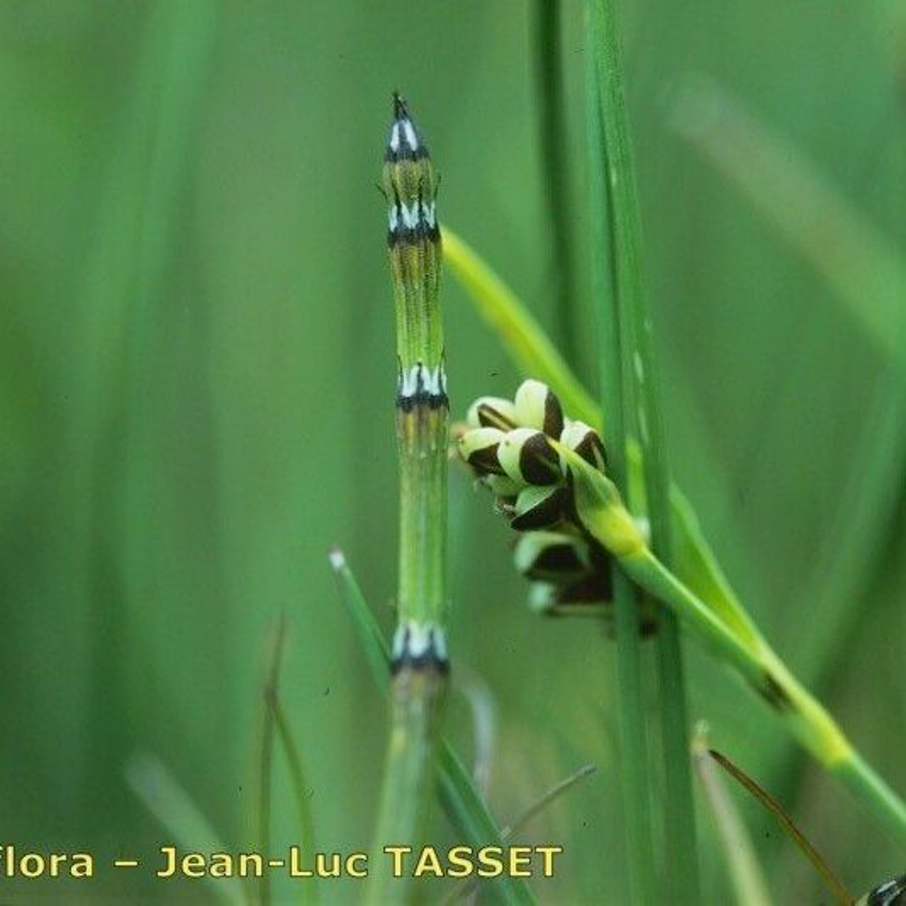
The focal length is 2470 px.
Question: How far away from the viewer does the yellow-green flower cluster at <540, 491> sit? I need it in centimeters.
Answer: approx. 13.5 centimeters

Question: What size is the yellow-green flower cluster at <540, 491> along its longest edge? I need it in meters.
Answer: approx. 0.012 meters

